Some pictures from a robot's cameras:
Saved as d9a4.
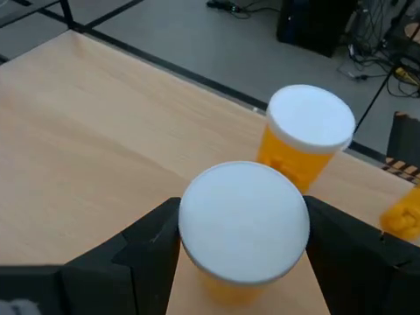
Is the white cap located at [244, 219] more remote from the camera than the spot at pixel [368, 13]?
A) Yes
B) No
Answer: B
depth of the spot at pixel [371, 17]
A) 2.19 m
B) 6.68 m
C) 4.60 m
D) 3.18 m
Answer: A
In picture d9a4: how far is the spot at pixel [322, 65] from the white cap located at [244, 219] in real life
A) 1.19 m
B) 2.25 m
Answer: B
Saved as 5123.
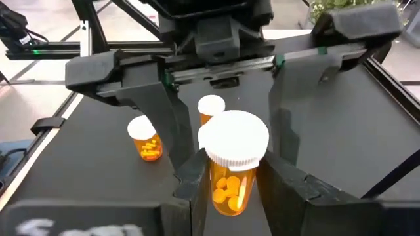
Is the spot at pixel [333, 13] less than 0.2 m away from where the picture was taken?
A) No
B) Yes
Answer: B
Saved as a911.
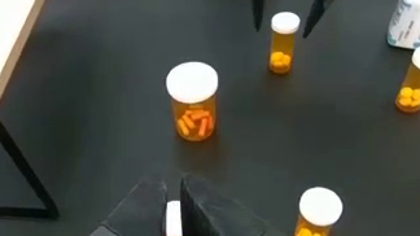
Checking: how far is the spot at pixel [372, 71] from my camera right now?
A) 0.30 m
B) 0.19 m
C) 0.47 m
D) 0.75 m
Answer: C
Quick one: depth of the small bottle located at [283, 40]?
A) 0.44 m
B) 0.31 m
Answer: A
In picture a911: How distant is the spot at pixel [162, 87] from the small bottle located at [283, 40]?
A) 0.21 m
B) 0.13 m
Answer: B
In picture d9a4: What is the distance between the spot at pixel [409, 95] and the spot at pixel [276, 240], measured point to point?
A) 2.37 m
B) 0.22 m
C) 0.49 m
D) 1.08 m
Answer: A
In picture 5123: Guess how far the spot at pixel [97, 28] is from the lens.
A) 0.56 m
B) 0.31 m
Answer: A
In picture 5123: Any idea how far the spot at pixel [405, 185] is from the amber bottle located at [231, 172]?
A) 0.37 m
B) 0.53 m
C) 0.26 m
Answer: A
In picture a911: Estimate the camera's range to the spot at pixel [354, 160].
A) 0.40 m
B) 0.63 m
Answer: A
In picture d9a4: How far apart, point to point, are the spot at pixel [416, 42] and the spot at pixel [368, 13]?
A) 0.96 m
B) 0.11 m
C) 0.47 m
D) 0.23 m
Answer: C
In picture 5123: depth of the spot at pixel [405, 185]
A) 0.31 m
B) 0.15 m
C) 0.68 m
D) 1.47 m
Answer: A
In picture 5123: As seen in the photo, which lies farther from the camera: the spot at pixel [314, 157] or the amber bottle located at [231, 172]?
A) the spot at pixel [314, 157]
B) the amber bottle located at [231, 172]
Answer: A
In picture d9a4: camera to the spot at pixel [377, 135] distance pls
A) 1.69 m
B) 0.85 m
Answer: A
